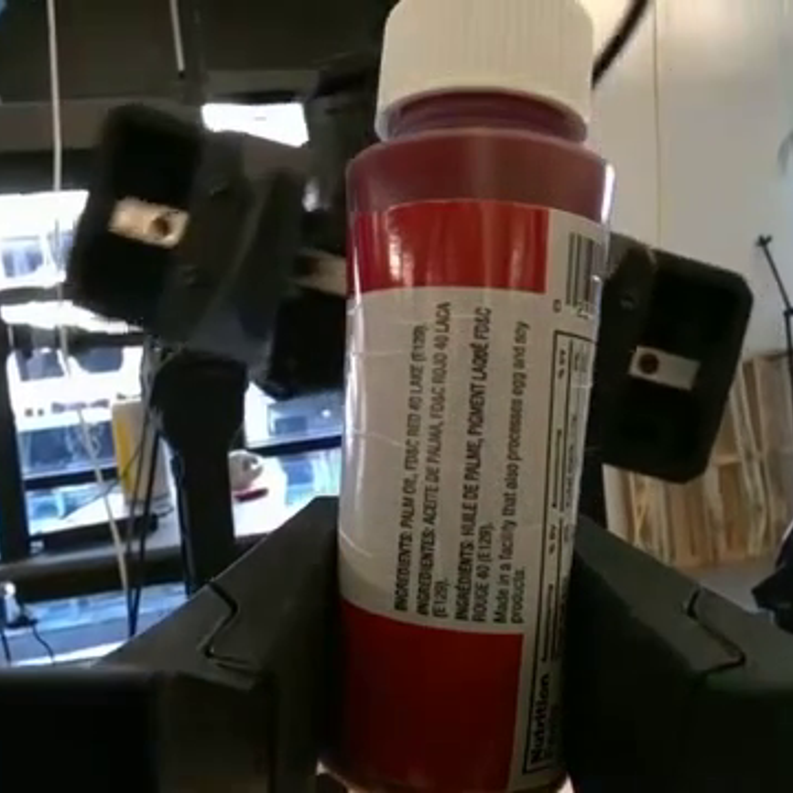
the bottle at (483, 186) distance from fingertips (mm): 54
